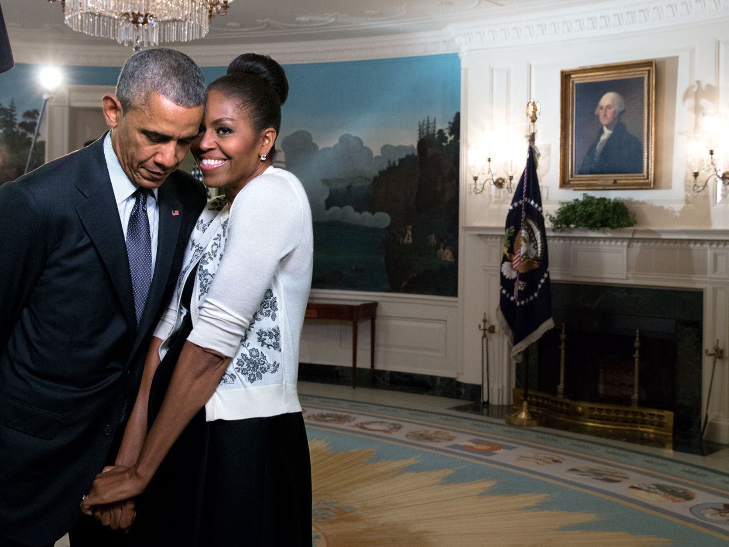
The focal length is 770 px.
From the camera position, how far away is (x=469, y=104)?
7780mm

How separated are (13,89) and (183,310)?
27.3 feet

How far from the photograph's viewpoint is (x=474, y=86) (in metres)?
7.74

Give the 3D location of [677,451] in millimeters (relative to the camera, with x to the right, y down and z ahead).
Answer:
(2414, 1367, 6028)

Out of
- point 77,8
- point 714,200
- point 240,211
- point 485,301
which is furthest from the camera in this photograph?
point 485,301

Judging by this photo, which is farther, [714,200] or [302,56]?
[302,56]

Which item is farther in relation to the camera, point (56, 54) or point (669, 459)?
point (56, 54)

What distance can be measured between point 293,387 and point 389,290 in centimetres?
662

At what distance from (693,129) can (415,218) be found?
2.89m

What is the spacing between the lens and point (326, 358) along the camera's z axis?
8.73 meters

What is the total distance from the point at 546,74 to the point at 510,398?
3.15m

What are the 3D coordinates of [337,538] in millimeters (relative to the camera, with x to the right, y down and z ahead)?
(-139, 1359, 4009)

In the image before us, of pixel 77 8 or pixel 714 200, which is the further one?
pixel 714 200

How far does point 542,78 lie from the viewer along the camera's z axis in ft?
24.1

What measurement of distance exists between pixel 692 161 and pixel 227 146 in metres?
5.71

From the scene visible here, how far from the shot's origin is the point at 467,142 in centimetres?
779

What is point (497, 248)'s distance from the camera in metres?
7.55

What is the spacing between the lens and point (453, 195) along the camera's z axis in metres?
8.10

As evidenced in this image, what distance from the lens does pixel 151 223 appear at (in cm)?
187

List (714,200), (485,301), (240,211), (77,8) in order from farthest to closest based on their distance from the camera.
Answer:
(485,301) > (714,200) > (77,8) > (240,211)

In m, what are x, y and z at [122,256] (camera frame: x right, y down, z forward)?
(-0.53, -0.04, 1.70)

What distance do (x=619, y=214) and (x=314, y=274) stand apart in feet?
11.2

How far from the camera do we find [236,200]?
5.69ft
